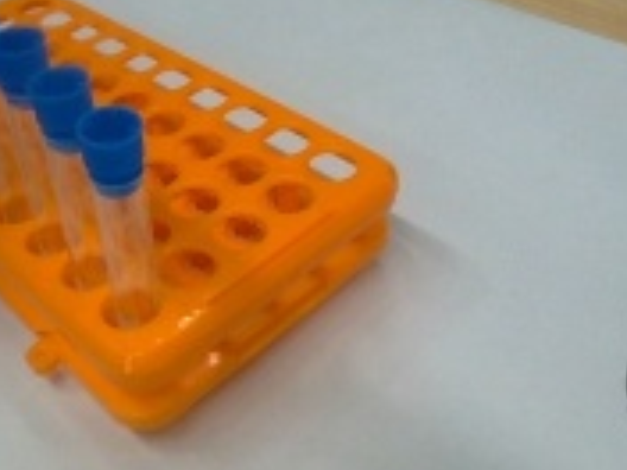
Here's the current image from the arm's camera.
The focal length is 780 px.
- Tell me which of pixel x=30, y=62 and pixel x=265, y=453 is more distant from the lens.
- Pixel x=265, y=453
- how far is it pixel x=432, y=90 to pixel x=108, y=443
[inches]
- 9.2 inches
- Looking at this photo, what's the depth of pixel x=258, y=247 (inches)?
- 9.7 inches
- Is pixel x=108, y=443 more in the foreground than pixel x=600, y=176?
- Yep
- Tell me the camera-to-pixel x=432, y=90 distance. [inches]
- 15.4 inches
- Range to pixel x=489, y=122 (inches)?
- 14.5 inches
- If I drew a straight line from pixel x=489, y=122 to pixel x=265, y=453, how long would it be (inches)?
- 7.7 inches
